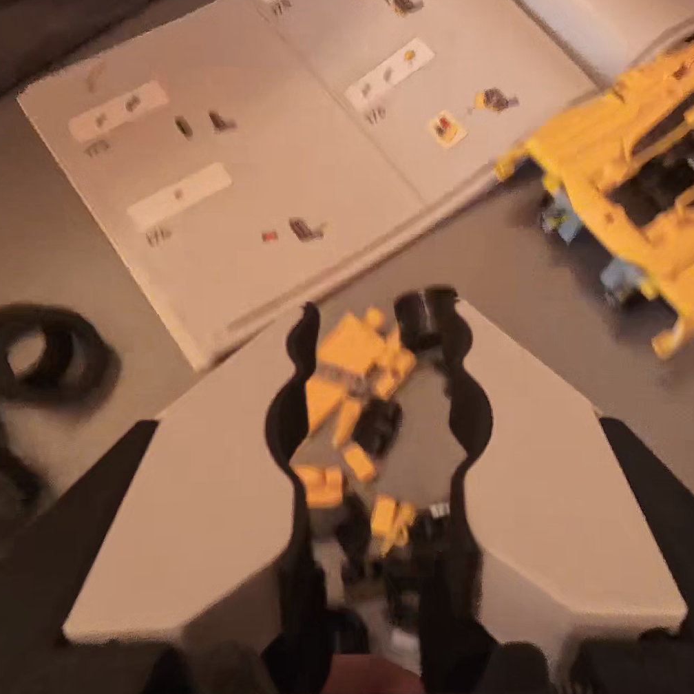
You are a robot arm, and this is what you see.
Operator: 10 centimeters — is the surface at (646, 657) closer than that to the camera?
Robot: Yes.
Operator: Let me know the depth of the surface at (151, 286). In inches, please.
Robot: About 10.7 inches.
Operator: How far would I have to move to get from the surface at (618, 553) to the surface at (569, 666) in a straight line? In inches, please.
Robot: About 0.6 inches.
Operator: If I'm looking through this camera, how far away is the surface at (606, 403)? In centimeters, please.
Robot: About 25.3 centimeters.
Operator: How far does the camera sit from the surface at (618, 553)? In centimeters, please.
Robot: About 6.8 centimeters.
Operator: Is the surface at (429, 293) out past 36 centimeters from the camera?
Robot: No.
